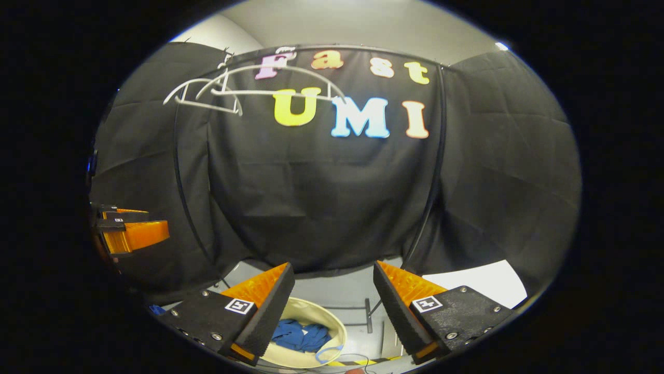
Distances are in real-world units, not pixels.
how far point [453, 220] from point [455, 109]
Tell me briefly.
Approximately 81.1 centimeters.
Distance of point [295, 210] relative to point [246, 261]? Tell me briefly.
Around 67.3 centimeters, point to point.
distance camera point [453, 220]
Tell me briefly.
82.1 centimeters from the camera.
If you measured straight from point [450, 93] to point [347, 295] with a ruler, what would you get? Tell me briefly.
Around 171.7 centimeters, point to point.
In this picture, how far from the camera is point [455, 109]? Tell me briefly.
That's 74.0 centimeters.
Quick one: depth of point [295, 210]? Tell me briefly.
Approximately 101.4 centimeters.
